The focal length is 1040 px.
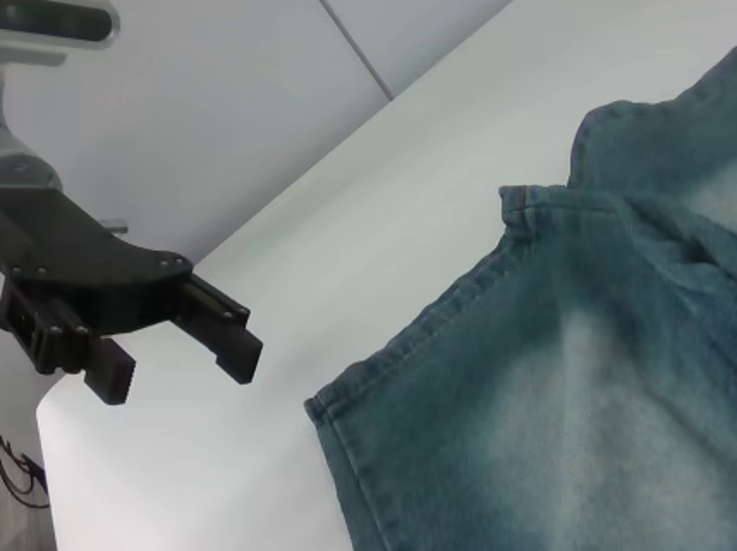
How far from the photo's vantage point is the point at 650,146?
52.8 centimetres

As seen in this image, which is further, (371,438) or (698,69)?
(698,69)

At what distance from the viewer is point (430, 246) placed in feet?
2.050

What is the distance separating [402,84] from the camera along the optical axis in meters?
0.915

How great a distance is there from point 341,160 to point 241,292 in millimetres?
159

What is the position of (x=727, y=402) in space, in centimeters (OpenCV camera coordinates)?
(12.2, 4.3, 36.8)

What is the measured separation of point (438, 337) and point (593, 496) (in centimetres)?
16.5

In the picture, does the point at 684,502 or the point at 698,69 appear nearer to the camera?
the point at 684,502

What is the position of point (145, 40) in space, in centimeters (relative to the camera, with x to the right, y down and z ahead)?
(-17.9, -18.9, 82.1)

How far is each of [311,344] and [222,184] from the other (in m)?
0.300

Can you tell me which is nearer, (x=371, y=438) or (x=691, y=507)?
(x=691, y=507)

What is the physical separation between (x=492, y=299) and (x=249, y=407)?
164 mm

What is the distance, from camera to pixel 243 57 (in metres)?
0.855

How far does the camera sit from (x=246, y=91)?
864 mm

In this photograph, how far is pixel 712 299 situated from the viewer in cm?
36.3

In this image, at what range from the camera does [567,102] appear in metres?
0.665

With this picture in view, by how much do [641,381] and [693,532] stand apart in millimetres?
74

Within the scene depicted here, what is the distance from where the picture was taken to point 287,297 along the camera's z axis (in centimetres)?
69.6

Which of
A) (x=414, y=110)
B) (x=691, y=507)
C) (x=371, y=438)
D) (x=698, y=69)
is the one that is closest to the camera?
(x=691, y=507)

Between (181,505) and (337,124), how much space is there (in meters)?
0.431

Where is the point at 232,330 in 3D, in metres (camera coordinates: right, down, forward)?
(-0.061, 0.025, 0.469)

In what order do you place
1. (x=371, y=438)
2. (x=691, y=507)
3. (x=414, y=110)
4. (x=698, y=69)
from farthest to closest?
(x=414, y=110) > (x=698, y=69) > (x=371, y=438) > (x=691, y=507)

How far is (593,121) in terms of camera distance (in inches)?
21.12
